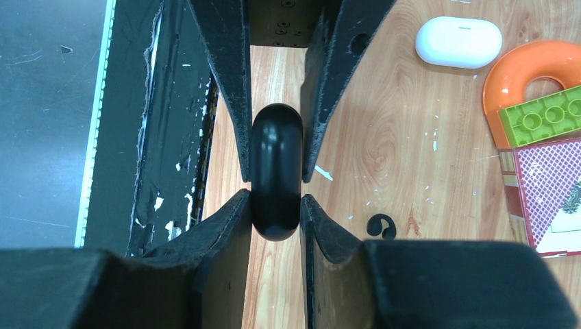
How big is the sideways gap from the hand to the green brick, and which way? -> About 20.1 centimetres right, I think.
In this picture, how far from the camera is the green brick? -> 22.2 centimetres, roughly.
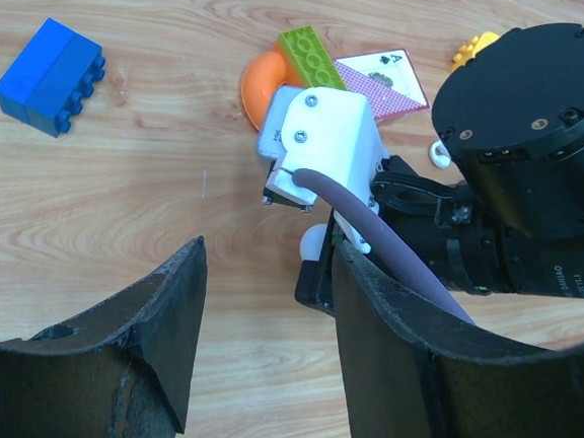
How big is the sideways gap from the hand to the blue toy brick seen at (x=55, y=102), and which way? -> About 13.7 centimetres left, I think.
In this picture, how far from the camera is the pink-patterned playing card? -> 39.9 centimetres, roughly.
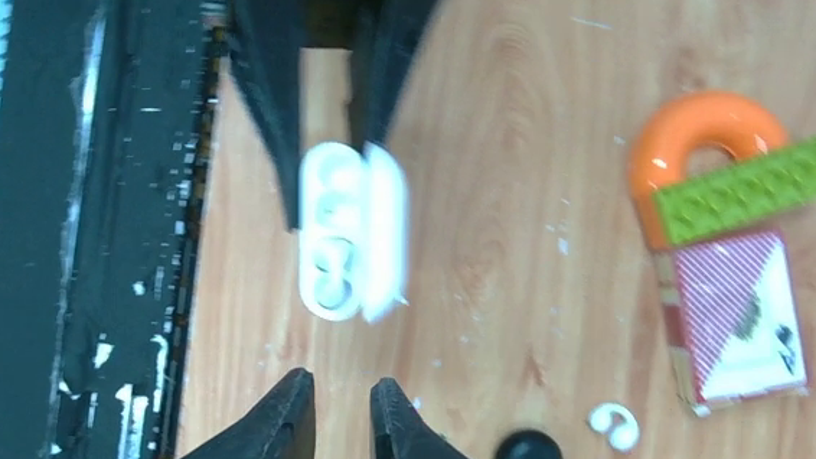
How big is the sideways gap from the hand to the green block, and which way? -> About 23.1 centimetres right, I think.
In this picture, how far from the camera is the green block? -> 33.2 centimetres, roughly.
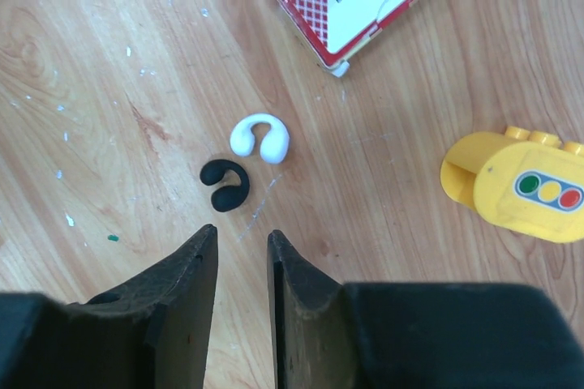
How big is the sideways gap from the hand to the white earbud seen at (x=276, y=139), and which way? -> About 1.6 centimetres right, I think.
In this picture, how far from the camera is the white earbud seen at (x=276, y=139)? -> 16.2 centimetres, roughly.
